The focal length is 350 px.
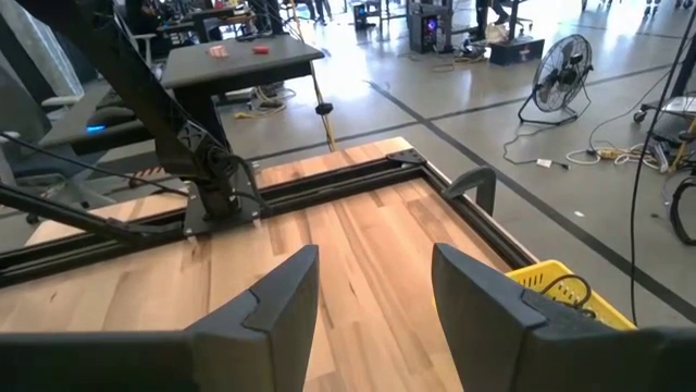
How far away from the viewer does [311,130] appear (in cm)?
308.6

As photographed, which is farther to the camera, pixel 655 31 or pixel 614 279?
pixel 655 31

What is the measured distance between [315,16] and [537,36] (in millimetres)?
3206

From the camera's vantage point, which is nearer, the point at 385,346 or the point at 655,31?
the point at 385,346

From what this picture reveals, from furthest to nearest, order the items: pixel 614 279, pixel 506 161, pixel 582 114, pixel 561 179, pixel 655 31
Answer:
pixel 655 31 → pixel 582 114 → pixel 506 161 → pixel 561 179 → pixel 614 279

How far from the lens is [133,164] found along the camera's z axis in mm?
2800

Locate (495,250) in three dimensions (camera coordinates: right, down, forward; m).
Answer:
(0.205, 0.072, 0.480)

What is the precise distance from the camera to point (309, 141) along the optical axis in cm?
291.9

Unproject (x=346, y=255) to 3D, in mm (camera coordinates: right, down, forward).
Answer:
(2, 82, 509)

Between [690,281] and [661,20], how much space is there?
4.915 metres

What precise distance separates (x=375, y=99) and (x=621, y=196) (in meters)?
2.271

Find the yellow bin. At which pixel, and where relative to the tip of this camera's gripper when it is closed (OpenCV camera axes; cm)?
(560, 289), offset (21.7, 7.8, 26.1)

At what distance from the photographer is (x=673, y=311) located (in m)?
1.272

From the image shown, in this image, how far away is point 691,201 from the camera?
170.2 centimetres

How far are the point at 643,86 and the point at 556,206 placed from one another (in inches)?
82.71

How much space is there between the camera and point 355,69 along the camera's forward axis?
4.537 m

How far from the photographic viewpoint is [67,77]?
4.175 m

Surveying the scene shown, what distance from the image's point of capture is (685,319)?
1.243 meters
